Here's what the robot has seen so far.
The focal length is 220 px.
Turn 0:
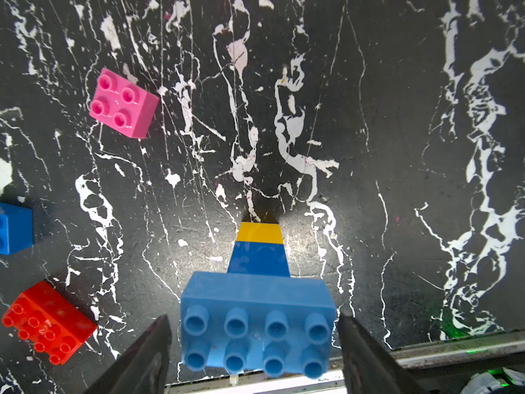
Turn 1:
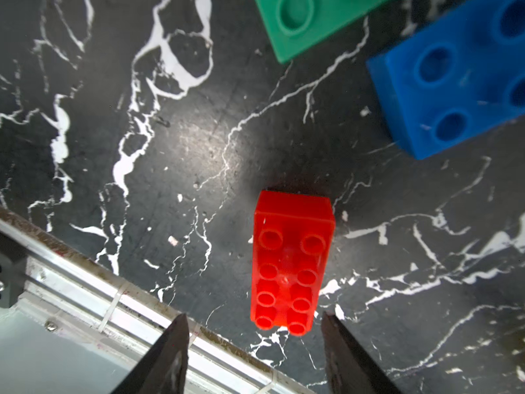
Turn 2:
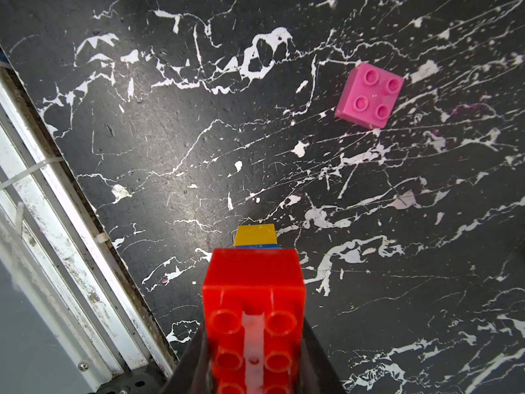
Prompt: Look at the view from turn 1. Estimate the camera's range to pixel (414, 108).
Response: 6.4 centimetres

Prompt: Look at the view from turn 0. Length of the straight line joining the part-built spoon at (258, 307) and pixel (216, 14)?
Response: 17.7 centimetres

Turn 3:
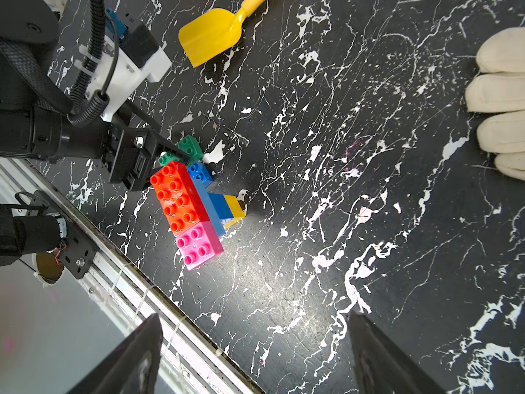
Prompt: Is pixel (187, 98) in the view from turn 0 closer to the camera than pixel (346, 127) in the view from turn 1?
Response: No

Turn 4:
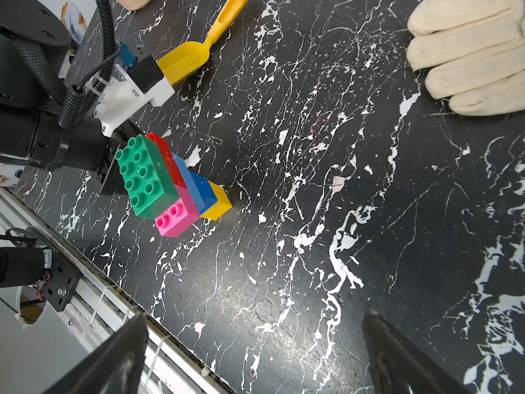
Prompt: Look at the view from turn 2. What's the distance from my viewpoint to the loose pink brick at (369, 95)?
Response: 14.7 centimetres

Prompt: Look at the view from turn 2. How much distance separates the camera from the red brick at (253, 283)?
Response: 6.3 centimetres

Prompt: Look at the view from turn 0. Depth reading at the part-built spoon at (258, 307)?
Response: 7.8 centimetres

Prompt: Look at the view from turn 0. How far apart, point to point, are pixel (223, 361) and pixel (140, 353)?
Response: 3.0 centimetres

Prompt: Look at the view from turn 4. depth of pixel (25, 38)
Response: 14.3 centimetres

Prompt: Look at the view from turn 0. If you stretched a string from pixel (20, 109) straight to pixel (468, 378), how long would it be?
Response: 43.2 centimetres

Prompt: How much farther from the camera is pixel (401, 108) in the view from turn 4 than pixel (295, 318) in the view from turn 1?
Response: 15.2 centimetres

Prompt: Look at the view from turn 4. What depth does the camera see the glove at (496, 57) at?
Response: 21.8 centimetres

